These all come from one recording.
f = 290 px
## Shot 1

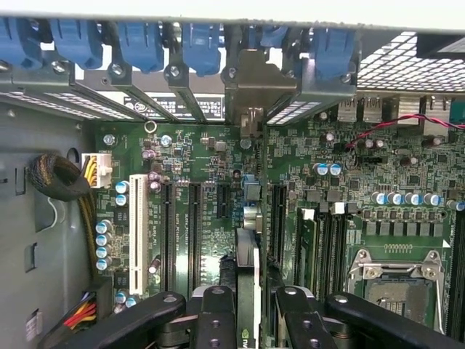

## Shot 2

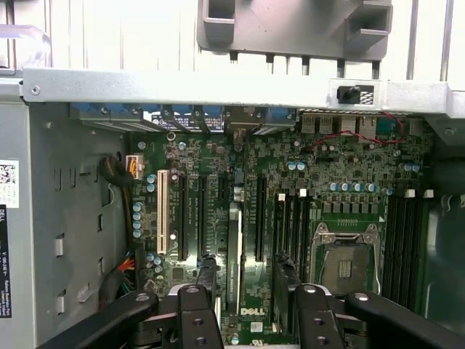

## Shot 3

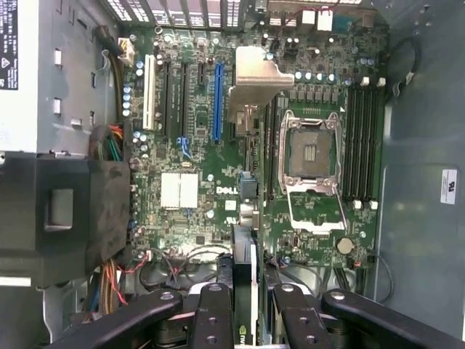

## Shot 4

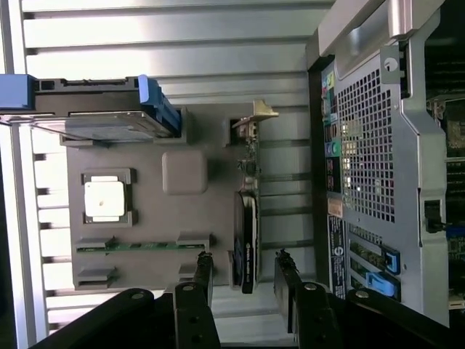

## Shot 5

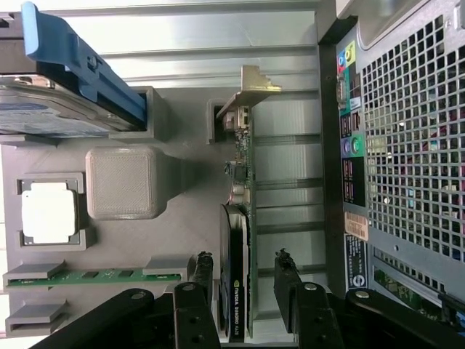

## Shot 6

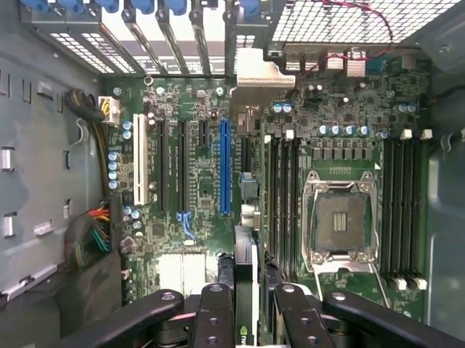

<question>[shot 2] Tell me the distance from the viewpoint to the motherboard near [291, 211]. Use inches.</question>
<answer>In camera coordinates, the motherboard near [291, 211] has a depth of 12.0 inches.</answer>
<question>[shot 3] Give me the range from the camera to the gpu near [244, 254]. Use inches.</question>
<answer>The camera's distance to the gpu near [244, 254] comes out to 5.4 inches.</answer>
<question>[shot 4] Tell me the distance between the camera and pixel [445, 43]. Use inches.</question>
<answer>Pixel [445, 43] appears at a camera distance of 12.3 inches.</answer>
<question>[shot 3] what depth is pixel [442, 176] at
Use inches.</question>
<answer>From the look of it, pixel [442, 176] is 10.0 inches from the camera.</answer>
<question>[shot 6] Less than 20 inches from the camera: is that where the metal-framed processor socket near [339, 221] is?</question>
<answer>yes</answer>
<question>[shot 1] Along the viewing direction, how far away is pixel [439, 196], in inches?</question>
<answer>The photo places pixel [439, 196] at a depth of 8.3 inches.</answer>
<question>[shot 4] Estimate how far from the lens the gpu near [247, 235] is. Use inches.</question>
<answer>The photo places the gpu near [247, 235] at a depth of 9.9 inches.</answer>
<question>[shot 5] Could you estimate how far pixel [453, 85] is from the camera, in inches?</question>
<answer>The camera sees pixel [453, 85] at a depth of 4.8 inches.</answer>
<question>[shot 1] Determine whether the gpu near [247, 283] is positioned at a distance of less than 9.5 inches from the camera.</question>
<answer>yes</answer>
